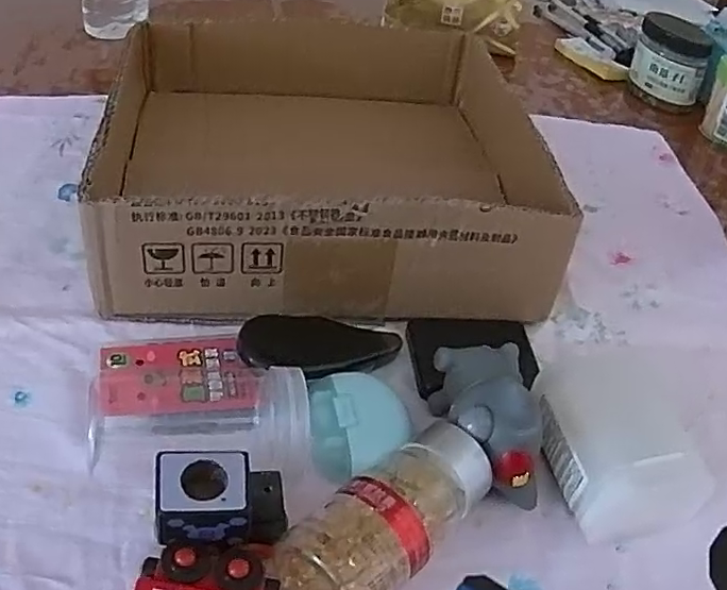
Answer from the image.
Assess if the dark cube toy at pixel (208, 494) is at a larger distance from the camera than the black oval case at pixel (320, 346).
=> no
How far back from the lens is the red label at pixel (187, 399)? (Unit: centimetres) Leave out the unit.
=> 35.7
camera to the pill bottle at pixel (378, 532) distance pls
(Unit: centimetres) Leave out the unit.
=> 28.1
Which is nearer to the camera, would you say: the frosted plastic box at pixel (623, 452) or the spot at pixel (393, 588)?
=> spot at pixel (393, 588)
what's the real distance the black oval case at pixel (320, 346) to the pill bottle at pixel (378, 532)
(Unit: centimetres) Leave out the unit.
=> 12.1
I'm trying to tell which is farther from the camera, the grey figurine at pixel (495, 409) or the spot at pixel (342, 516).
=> grey figurine at pixel (495, 409)
